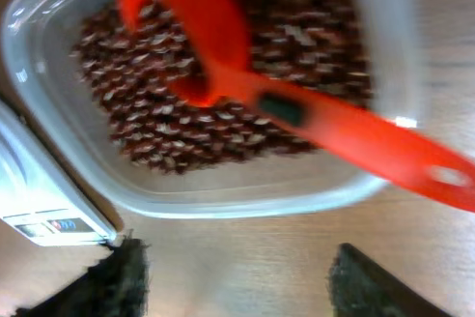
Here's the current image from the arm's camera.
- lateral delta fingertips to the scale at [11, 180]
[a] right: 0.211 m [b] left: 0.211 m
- b
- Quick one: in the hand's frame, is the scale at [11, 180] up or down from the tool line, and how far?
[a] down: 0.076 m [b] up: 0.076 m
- a
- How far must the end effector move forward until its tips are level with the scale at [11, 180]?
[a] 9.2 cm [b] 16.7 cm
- b
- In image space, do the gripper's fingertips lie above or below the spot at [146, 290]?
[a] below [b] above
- b
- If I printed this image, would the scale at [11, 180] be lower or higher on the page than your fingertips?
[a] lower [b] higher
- b
